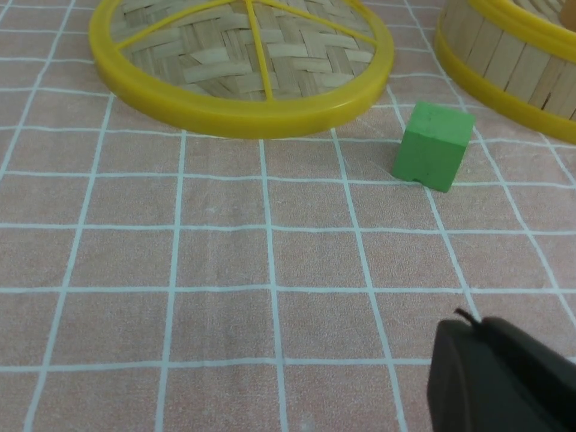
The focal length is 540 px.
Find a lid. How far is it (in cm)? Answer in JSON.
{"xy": [234, 111], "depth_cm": 32.9}
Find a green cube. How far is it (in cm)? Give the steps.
Position in the image: (433, 145)
Opposite edges: (421, 183), (447, 107)
Apparent span = sqrt((447 - 421)**2 + (183 - 107)**2) = 80 px
Physical span ~ 4.7 cm
Distance = focal length * physical span / apparent span = 540 * 4.7 / 80 = 31.7 cm
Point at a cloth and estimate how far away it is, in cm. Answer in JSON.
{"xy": [210, 251], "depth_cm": 27.2}
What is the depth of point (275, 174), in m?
0.317
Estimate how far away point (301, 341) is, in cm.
24.2
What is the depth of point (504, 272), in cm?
28.2
